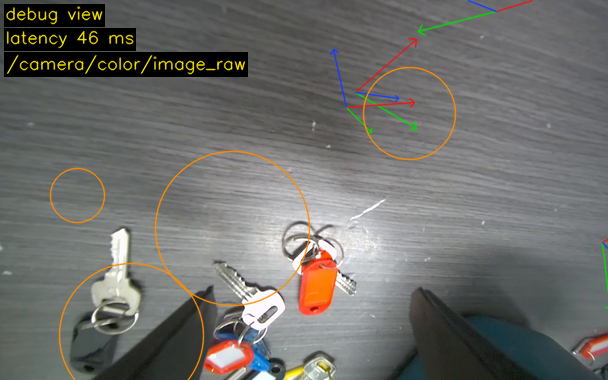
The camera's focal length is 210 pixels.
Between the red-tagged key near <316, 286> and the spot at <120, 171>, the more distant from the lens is the red-tagged key near <316, 286>.
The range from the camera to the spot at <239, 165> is 0.105 metres.
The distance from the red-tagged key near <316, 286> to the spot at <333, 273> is 0.013 metres.
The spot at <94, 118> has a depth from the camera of 0.089 metres.
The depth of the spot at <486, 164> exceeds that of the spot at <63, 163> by 0.028 metres.
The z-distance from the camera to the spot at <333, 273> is 0.129 metres.
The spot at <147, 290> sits 0.126 metres from the camera.
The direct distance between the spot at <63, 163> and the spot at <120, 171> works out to 0.022 metres.
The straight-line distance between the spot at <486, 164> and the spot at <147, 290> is 0.208 metres.
